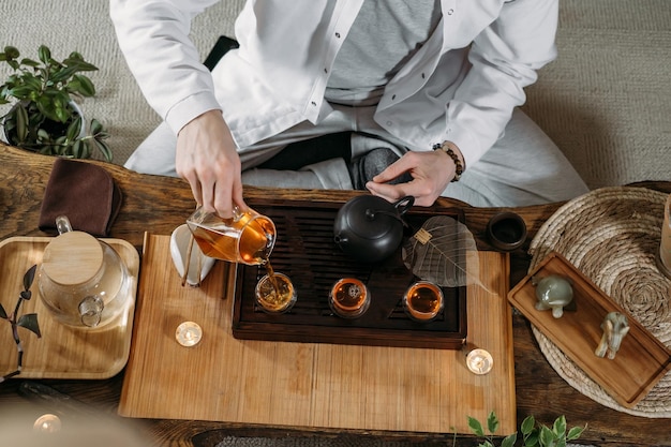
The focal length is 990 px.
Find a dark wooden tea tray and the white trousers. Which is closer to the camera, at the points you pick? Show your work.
Dark wooden tea tray: pixel (327, 268), depth: about 135.2 cm
White trousers: pixel (478, 185), depth: about 174.9 cm
Comparison: 135.2 < 174.9
Closer: dark wooden tea tray
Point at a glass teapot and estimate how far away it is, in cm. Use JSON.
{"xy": [83, 279], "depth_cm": 123.3}
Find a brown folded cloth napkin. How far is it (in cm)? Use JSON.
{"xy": [80, 197], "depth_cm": 139.6}
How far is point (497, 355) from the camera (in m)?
1.35
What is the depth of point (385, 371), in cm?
133.5
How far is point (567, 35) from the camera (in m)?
2.21
